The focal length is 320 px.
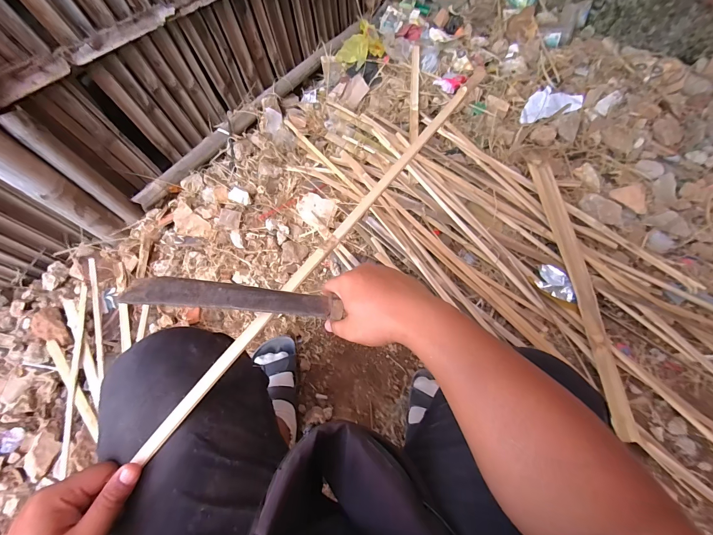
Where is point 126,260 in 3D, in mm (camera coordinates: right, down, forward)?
(-579, -17, 800)

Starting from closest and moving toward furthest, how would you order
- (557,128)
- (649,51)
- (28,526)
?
(28,526) → (557,128) → (649,51)

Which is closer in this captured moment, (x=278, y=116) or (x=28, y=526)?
(x=28, y=526)

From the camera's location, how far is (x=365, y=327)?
0.322m

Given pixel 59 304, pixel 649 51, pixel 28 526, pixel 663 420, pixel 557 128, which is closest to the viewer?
pixel 28 526

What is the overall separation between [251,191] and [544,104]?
893 mm

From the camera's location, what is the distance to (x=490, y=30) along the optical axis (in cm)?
107.7

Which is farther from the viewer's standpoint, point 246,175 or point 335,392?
point 246,175

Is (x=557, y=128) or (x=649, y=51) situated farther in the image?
(x=649, y=51)

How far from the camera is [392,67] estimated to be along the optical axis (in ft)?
3.440

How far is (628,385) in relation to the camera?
2.282 ft

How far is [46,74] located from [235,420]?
741 mm

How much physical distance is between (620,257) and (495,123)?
492 millimetres

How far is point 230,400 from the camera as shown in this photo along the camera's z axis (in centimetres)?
34.8

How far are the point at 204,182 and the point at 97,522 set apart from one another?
0.775 metres

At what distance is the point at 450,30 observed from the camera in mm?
1111

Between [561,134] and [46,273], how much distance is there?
1.404m

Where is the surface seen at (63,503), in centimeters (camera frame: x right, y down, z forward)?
(-24.4, 19.6, 26.4)

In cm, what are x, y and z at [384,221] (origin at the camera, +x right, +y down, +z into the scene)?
(7.0, -11.6, 80.8)

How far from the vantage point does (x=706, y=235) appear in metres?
0.768

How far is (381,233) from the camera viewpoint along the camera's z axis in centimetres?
78.7

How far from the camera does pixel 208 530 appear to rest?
30.7 cm

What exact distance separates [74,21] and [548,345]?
45.36 inches
